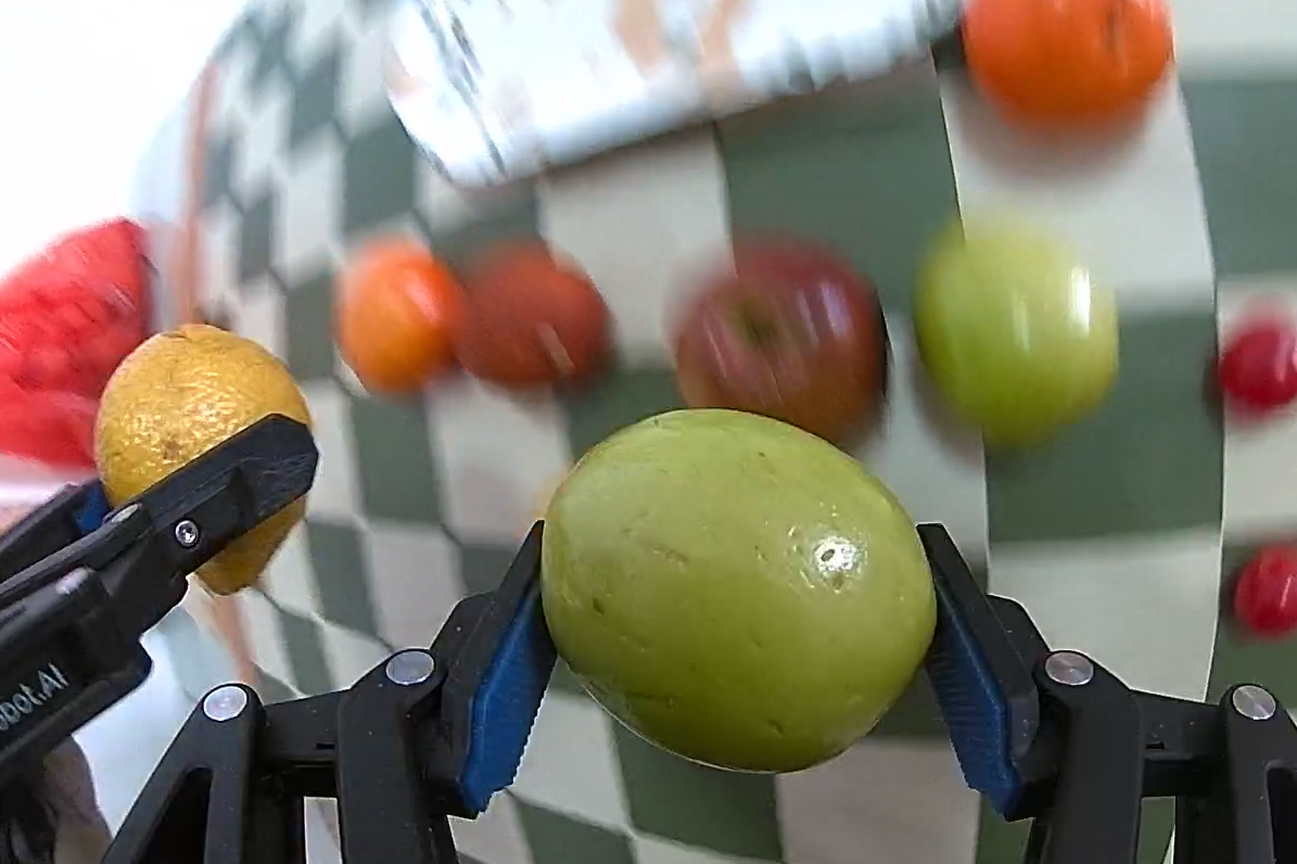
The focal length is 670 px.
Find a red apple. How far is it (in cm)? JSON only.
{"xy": [780, 332], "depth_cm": 17.0}
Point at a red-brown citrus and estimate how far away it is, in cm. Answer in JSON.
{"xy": [531, 316], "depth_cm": 21.4}
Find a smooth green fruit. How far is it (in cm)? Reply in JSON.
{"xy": [721, 560], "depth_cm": 8.3}
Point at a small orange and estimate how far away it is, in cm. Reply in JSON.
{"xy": [1068, 12], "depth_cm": 13.9}
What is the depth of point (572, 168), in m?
0.260
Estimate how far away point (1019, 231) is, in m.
0.158
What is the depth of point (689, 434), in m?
0.096
